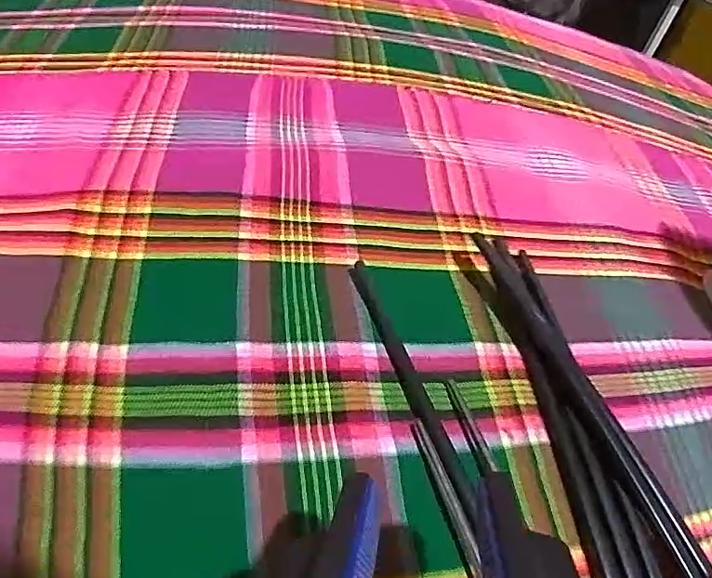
Input: Where in the image do you see the plaid tabletop, and how far from the camera (in centimetres)?
Output: (68, 251), 18.5 cm
Input: How big is the depth gap between the point at (211, 100) and the point at (127, 505)? Measure in centimetres. Just the number.
Output: 12.8
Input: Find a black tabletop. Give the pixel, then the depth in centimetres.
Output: no black tabletop visible
Input: The point at (539, 495) is how far from the camera? Measure in centimetres. Just the number.
Output: 16.1
